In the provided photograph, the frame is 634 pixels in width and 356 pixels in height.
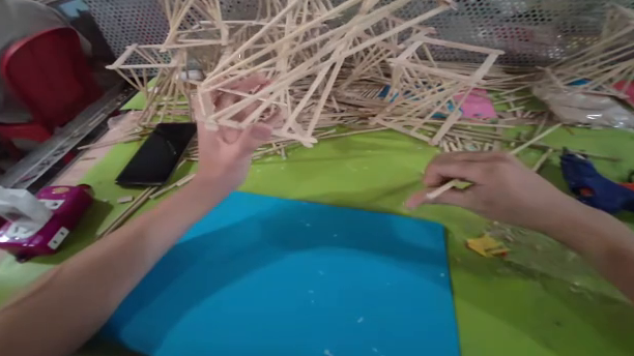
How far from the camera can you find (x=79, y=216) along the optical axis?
1.214 feet

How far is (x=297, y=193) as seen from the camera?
0.413m

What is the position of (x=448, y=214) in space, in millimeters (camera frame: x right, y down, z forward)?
(142, 50, 404)

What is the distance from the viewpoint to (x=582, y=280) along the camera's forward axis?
1.158ft

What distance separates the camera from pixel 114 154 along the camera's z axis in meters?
0.464

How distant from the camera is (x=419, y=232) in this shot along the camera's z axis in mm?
380

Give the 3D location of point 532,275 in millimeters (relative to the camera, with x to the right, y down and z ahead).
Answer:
(190, 111, 353)

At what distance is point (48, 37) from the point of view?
3.226 ft

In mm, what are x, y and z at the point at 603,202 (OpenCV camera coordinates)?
(299, 29, 405)

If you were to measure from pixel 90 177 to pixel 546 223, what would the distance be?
517mm

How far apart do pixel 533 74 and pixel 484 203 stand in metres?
0.508

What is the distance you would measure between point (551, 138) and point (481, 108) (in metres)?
0.112

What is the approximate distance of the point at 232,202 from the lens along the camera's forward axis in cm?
39.9

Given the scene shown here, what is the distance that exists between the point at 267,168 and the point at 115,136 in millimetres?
284

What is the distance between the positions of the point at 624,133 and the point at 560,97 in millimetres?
109

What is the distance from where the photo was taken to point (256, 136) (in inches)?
9.92

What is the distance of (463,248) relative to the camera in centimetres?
36.8
